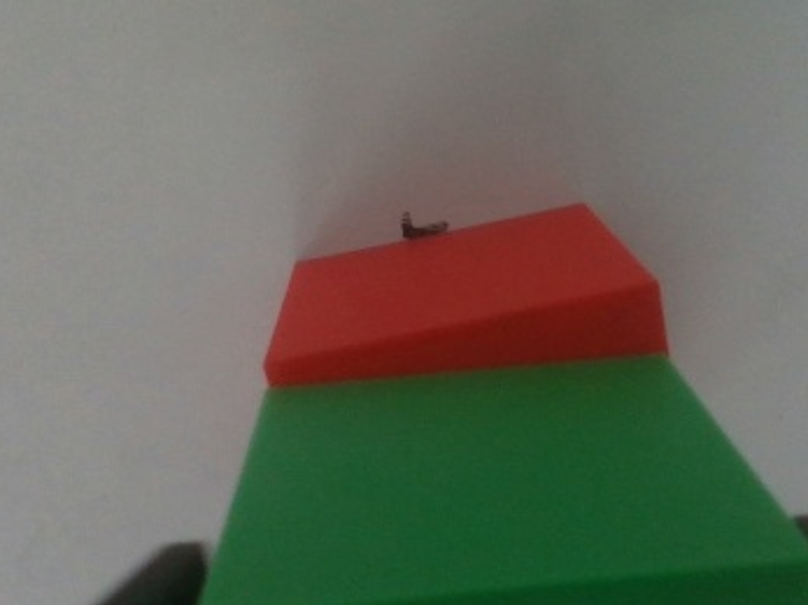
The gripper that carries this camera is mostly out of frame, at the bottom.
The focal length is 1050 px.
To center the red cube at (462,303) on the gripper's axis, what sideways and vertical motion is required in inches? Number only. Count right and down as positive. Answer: [-0.2, -1.0]
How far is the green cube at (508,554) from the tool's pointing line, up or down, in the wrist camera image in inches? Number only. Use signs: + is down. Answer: -0.8
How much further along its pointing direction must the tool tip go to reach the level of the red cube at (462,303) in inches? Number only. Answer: 1.0
